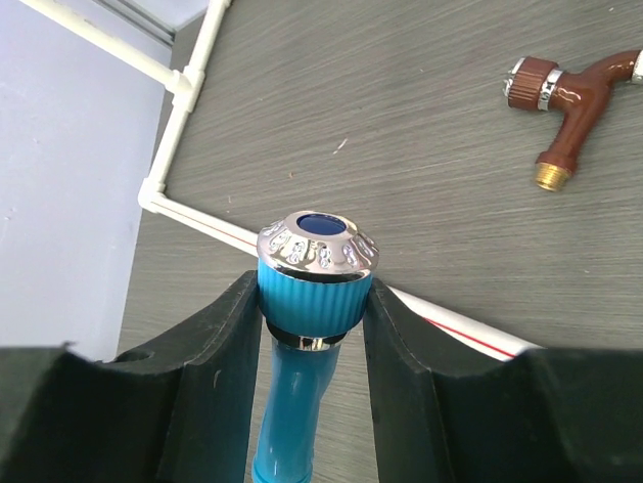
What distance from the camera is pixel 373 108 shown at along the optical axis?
0.42m

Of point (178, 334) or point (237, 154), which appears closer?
point (178, 334)

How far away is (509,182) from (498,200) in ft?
0.05

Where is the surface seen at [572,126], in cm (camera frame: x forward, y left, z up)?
(28.1, -17.8, 8.1)

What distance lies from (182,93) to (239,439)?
631 millimetres

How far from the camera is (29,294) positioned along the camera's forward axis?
62.5 cm

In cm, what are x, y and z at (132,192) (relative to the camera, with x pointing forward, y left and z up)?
(75.8, 36.1, 9.3)

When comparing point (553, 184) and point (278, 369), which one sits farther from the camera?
point (553, 184)

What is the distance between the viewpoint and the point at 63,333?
0.66m

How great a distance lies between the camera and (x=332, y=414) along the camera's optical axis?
1.237 feet

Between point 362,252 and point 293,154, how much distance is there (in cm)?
38.4

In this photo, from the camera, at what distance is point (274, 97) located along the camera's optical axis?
1.747 ft

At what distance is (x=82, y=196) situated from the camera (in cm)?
69.0

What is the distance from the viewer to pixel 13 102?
61.8cm

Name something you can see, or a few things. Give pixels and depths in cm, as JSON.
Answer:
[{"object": "glossy copper faucet", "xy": [569, 98], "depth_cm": 28.3}, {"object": "table", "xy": [401, 119], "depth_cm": 39.9}]

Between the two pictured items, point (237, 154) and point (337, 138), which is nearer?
point (337, 138)

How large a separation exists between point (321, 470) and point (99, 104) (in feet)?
2.30

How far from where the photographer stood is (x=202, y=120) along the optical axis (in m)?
0.63
